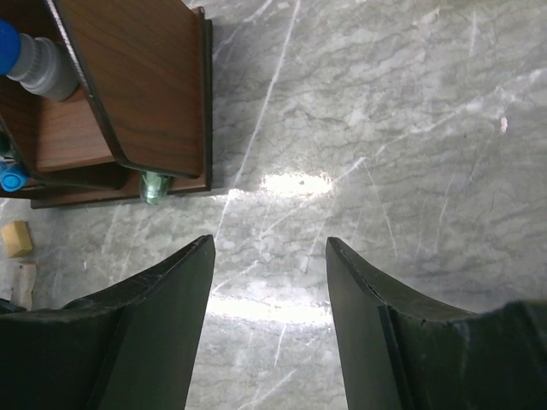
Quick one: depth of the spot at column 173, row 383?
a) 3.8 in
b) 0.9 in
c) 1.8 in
a) 3.8 in
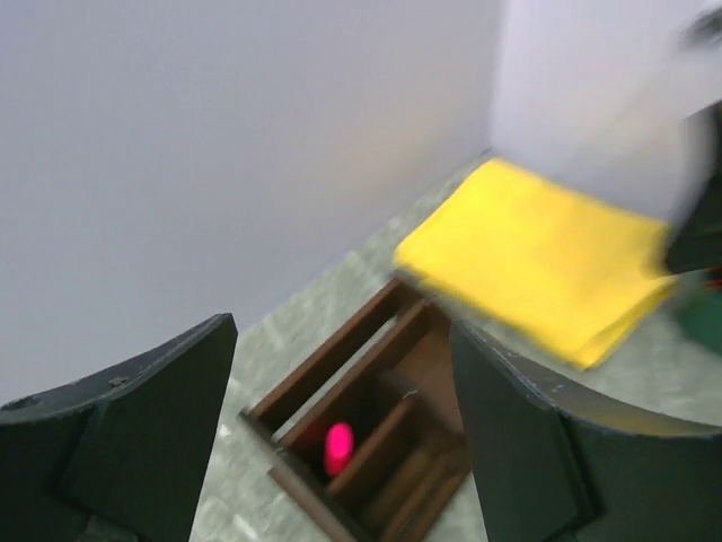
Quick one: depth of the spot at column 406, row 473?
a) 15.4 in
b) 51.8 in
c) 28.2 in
a) 15.4 in
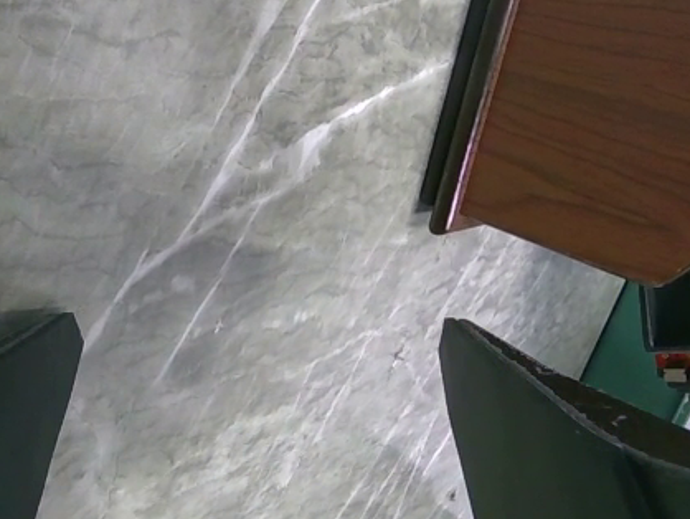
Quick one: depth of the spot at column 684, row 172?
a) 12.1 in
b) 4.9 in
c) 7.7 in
c) 7.7 in
